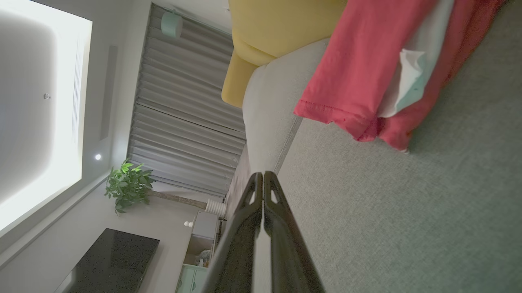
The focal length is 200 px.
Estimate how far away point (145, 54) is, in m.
3.152
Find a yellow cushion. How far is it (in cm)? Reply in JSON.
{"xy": [239, 71], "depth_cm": 259.0}
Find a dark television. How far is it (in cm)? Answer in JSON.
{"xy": [109, 270], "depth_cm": 215.7}
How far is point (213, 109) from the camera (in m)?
3.576
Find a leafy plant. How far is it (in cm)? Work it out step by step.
Position in the image: (127, 186)
Edge pixels: (112, 196), (151, 172)
Size in the image = sqrt((151 - 112)**2 + (196 - 172)**2) = 46 px
Actual size ~ 70.6 cm
Distance from the camera = focal length * actual size / size in the image = 200 * 70.6 / 46 = 307.0 cm
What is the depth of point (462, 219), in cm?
10.9
